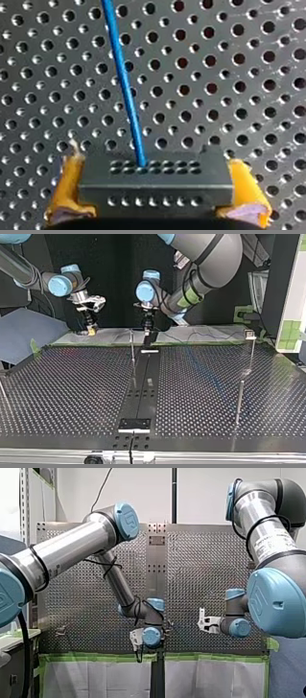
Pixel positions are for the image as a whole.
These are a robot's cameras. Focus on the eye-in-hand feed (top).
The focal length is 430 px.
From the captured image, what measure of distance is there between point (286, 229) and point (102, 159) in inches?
9.84

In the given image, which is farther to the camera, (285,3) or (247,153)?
(247,153)

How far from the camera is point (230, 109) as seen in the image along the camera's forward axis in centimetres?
31.1

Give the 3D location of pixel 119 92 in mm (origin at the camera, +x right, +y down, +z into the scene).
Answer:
(-25, -17, 321)

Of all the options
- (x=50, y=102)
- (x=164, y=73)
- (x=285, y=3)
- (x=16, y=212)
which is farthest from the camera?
(x=16, y=212)

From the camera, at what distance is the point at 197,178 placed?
4.45 inches

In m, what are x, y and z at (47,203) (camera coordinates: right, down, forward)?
(-0.088, 0.074, 0.355)

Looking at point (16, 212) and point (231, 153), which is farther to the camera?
point (16, 212)

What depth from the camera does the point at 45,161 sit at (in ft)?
1.135

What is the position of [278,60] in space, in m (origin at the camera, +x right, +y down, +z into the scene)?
(0.087, -0.038, 0.296)

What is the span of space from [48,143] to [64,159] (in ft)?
0.058

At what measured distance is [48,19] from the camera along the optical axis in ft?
1.057

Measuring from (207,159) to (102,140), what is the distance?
0.219 meters

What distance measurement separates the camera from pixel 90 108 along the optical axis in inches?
12.94

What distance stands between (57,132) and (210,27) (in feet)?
0.470

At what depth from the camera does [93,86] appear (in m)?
0.323

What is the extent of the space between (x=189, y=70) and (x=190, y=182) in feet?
0.666

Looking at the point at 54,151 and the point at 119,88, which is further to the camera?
the point at 54,151

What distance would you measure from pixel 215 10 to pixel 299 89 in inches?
3.17

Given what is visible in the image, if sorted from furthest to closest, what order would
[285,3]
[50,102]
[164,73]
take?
[50,102] > [164,73] > [285,3]

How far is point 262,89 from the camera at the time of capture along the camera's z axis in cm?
30.3

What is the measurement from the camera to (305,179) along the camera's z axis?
1.036ft

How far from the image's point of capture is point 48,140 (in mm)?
341
